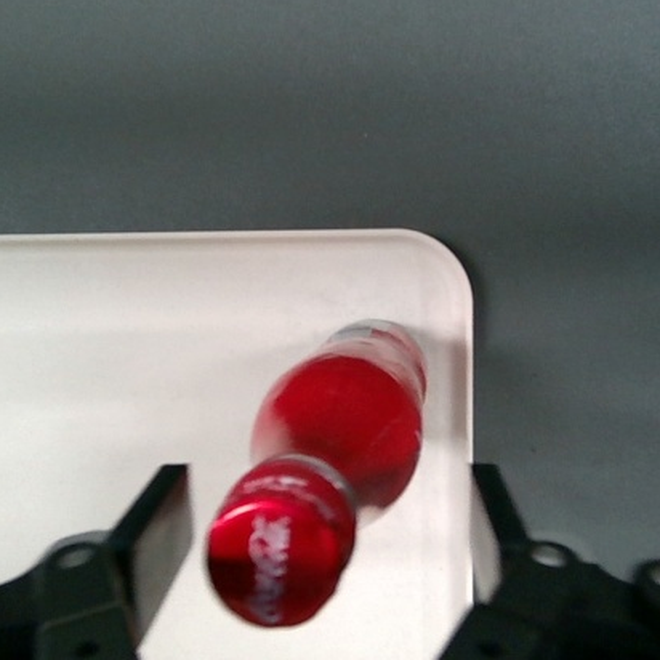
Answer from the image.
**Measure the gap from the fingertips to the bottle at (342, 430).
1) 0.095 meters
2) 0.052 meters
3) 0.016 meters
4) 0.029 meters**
3

